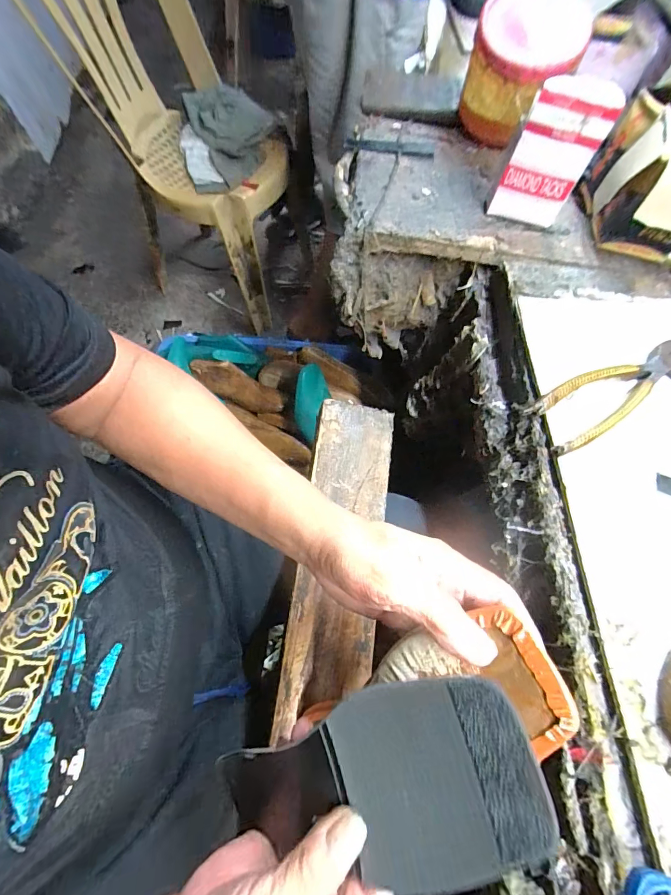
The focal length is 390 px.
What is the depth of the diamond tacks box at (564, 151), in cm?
39.2
